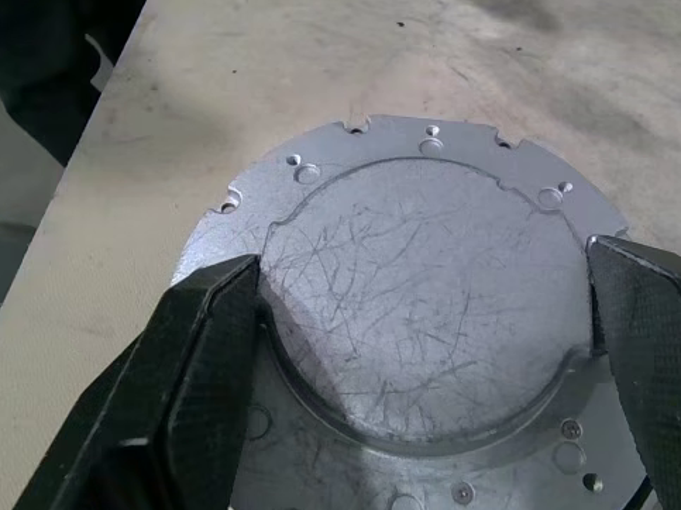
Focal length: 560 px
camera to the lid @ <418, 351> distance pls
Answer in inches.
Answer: 3.6 inches
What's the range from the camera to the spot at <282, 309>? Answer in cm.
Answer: 9.7 centimeters
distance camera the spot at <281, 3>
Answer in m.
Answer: 0.228 meters
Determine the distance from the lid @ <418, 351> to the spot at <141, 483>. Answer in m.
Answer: 0.046 meters
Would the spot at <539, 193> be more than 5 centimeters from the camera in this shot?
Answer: yes
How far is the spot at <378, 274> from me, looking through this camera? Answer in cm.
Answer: 9.9 centimeters
